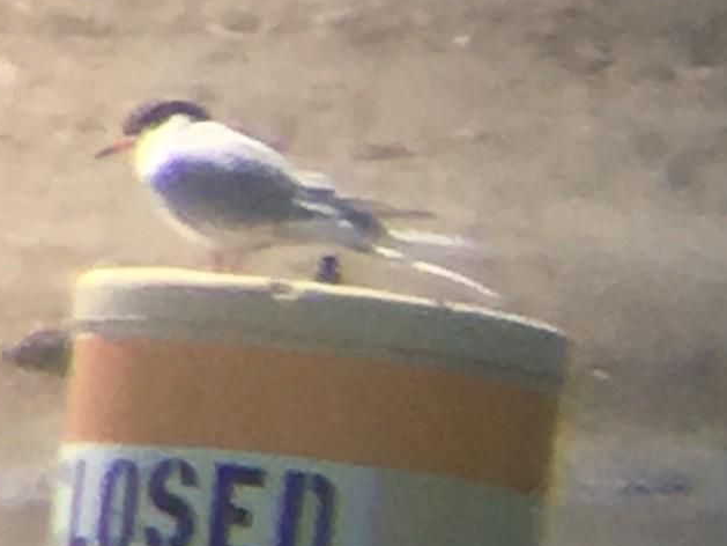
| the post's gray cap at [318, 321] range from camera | 203.0cm. |
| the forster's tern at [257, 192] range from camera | 242.5cm. |
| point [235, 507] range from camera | 204.3cm. |
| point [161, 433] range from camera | 206.1cm. |
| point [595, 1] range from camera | 259.8cm. |
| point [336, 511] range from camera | 203.9cm. |
